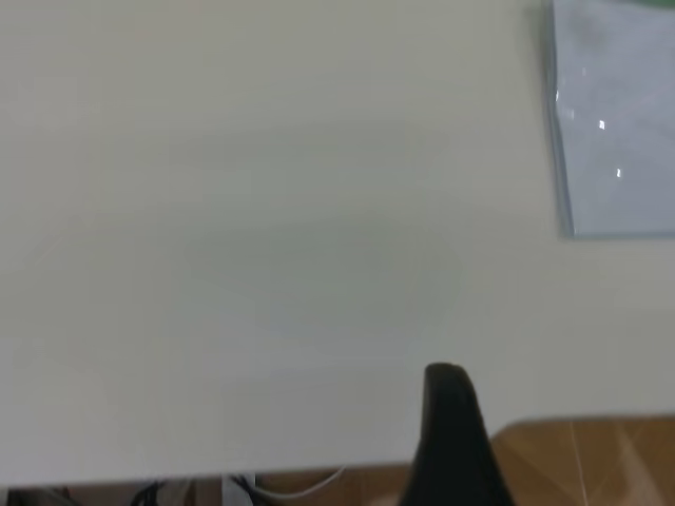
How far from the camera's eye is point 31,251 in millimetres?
482

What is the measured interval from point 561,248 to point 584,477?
0.867m

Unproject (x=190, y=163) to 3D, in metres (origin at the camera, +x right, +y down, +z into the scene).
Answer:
(-0.122, -0.076, 0.510)

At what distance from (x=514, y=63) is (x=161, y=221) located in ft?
1.040

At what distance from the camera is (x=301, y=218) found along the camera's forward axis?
494 millimetres

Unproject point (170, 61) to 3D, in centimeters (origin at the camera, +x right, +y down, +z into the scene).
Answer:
(-14.6, -16.7, 54.5)

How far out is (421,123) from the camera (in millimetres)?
525

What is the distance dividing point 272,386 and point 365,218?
5.68 inches

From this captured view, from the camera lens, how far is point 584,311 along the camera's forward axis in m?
0.468

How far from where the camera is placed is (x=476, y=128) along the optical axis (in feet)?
1.718

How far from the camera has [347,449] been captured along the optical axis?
43.2 cm

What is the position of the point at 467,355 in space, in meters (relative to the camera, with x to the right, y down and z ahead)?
(0.087, 0.067, 0.456)

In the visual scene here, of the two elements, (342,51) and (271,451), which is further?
(342,51)

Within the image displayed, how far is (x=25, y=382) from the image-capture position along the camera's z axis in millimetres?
447

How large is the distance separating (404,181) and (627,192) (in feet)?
0.563

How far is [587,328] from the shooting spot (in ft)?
1.521

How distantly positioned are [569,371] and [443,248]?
12.4cm

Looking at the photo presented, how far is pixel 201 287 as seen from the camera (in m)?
0.473

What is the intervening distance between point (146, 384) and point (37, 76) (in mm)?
280
